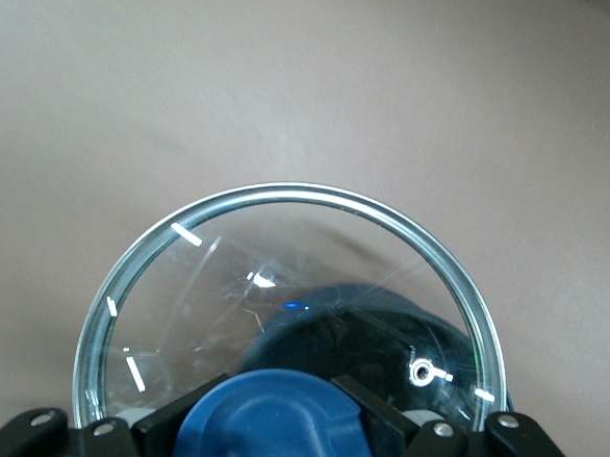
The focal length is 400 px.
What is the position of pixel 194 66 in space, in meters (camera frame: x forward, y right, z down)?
(0.282, -0.078, -0.114)

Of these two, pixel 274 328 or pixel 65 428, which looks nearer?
pixel 65 428

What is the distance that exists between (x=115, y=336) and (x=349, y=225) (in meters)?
0.18

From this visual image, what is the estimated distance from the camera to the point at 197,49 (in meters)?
0.28

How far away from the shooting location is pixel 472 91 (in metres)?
0.28

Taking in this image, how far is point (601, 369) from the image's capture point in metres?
0.30

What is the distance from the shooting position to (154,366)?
0.870 feet

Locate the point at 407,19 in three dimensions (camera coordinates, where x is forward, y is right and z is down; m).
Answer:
(0.279, 0.072, -0.147)

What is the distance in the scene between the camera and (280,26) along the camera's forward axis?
280 millimetres

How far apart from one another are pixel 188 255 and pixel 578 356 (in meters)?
0.29

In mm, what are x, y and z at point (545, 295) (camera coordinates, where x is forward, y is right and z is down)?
(293, 178, 49)

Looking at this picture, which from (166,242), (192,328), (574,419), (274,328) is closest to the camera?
(166,242)

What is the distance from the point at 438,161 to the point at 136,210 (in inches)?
8.60

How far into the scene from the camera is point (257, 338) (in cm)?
19.4

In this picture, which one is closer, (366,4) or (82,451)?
(82,451)

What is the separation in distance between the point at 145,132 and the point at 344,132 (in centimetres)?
14.0

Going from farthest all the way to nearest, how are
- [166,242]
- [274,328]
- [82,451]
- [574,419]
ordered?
[574,419], [274,328], [166,242], [82,451]

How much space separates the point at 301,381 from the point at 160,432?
0.135ft

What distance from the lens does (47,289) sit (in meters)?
0.29

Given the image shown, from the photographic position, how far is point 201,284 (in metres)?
0.27

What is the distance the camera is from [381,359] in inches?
7.78

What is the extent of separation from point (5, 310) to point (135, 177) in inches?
5.38

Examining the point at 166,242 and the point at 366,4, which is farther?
the point at 366,4
